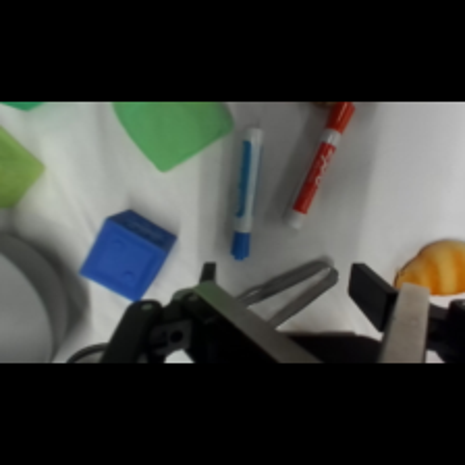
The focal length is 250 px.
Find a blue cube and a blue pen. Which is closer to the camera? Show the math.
Blue cube: pixel (129, 250), depth ≈ 20.0 cm
Blue pen: pixel (254, 138), depth ≈ 22.7 cm
Comparison: 20.0 < 22.7
Answer: blue cube
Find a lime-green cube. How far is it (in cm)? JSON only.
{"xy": [19, 171], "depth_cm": 21.1}
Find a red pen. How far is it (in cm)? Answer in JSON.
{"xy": [341, 115], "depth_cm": 21.4}
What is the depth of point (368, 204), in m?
0.244
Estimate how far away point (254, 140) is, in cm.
22.7
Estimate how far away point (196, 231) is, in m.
0.246
